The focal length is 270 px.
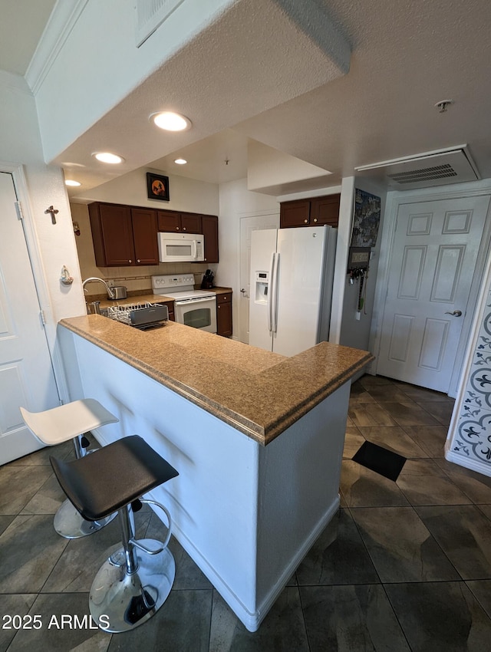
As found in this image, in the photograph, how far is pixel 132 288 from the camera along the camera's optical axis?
3.89 meters

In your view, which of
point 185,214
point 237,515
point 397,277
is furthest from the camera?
point 185,214

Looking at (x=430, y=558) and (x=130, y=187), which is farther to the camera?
(x=130, y=187)

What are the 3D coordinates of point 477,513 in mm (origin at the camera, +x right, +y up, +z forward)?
(1445, -1168, 1677)

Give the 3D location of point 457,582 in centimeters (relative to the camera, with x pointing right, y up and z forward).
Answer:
(104, -125, 132)

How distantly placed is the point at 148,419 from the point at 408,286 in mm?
3156

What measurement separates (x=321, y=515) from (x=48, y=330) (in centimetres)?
231

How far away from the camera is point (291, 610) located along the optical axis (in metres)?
1.20

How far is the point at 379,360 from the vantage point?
3527 mm

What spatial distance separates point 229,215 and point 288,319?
235 centimetres

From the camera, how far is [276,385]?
1.01 meters

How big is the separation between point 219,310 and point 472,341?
3219 mm

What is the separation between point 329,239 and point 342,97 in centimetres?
144

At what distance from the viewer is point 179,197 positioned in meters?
3.96

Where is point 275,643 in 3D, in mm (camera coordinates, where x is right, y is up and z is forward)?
(120, -1295, 1097)

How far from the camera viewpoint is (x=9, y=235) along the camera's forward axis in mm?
1841

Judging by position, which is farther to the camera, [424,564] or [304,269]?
[304,269]

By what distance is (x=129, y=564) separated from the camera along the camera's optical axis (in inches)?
49.3

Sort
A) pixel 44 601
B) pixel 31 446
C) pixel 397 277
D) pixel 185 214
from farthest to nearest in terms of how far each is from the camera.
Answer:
pixel 185 214 > pixel 397 277 > pixel 31 446 > pixel 44 601

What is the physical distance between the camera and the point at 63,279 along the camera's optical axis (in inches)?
82.8

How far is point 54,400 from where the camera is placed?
2242 mm

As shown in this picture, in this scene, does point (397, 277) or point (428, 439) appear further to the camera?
point (397, 277)

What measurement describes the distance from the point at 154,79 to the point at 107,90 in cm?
33
